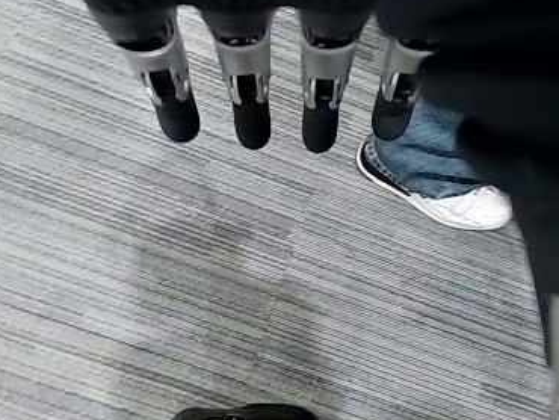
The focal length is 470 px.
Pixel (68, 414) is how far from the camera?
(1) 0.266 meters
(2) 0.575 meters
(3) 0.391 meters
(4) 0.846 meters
2
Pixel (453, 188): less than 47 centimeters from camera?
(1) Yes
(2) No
2
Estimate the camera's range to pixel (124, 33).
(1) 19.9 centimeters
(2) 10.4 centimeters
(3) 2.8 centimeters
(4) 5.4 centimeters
2
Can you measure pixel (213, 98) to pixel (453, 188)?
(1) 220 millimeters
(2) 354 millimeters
2
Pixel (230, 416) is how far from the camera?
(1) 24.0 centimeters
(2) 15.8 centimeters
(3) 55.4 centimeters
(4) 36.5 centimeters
3
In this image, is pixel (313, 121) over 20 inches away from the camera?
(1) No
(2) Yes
1
